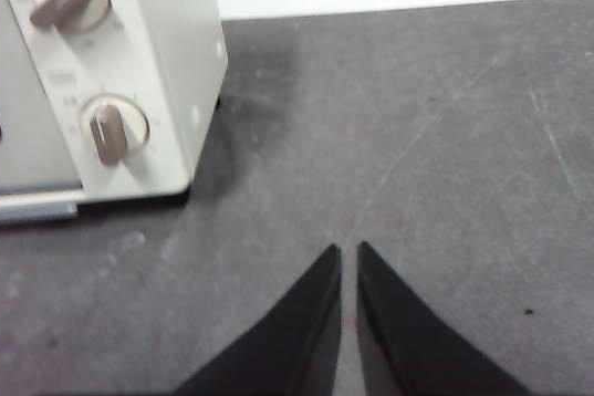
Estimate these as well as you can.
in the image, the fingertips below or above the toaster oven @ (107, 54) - Below.
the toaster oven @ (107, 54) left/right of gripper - Left.
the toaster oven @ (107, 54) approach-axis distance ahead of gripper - 6.3 inches.
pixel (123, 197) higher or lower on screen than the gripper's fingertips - Higher.
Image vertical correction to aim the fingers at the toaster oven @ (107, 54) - Up.
